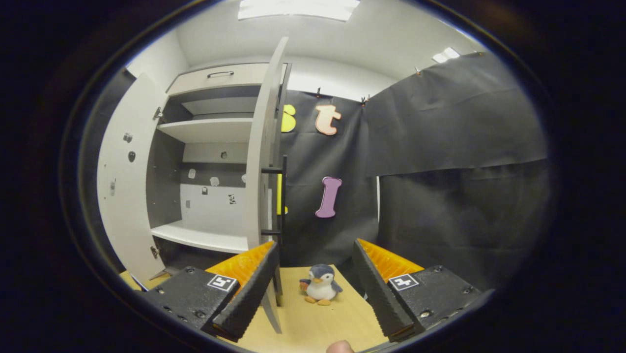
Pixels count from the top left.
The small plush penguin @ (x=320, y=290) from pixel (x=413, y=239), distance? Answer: 0.588 m
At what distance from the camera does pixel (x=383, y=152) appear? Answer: 0.988 m
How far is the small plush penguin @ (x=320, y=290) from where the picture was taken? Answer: 0.500 m
